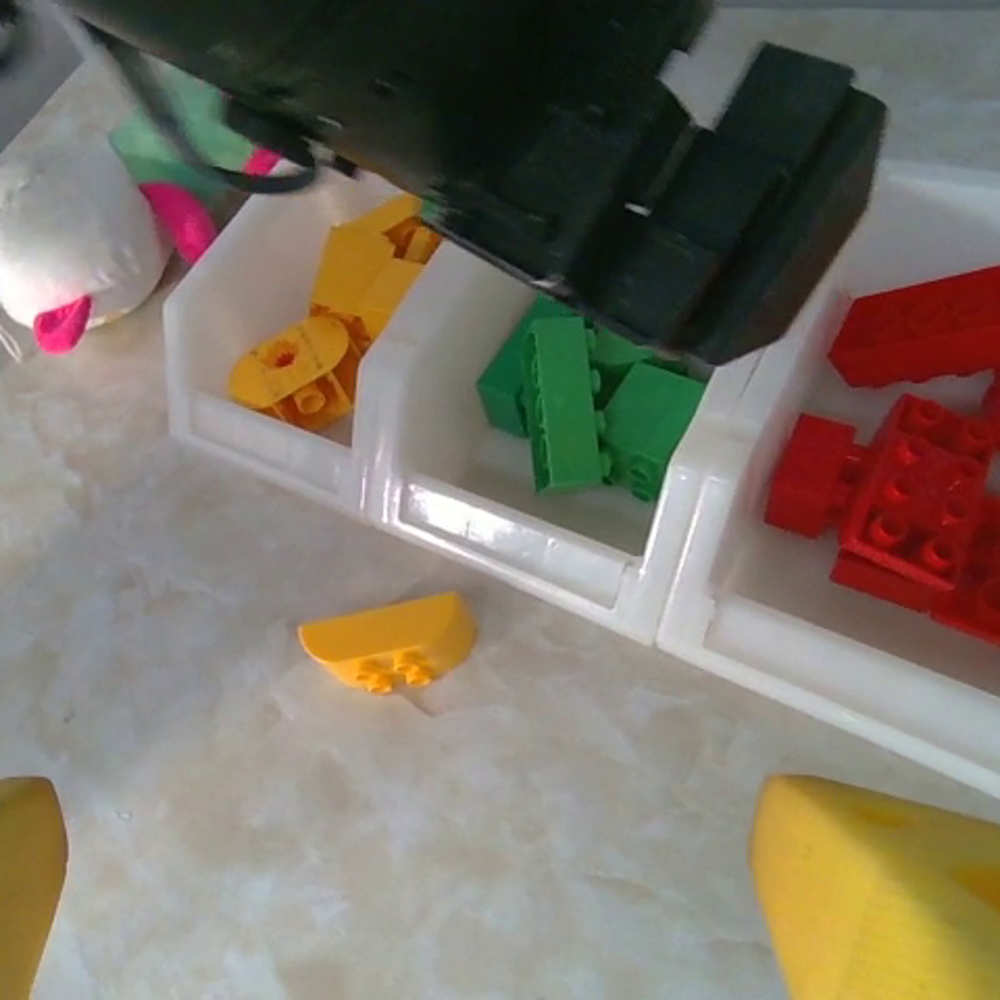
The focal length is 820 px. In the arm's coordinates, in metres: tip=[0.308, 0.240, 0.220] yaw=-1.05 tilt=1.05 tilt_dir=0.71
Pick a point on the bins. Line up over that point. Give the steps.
Bins: at (507, 542)
Where the gripper would land: (606, 951)
Error right in the picture ≈ -0.014 m
Error up in the picture ≈ 0.128 m
Picture right, in the arm's axes = (cos(yaw), sin(yaw)) = (cos(-1.05), sin(-1.05)) = (0.498, -0.867)
Picture up, in the arm's axes = (-sin(yaw), cos(yaw)) = (0.867, 0.498)
Move = error right × picture right + error up × picture up = -0.014 × (0.498, -0.867) + 0.128 × (0.867, 0.498) = (0.104, 0.076) m
Target = tip + move = (0.308, 0.240) + (0.104, 0.076) = (0.412, 0.316) m
Distance to move = √(0.104² + 0.076²) = 0.129 m
Already lined up (within 0.02 m)? 0.129 ≥ 0.02, so no
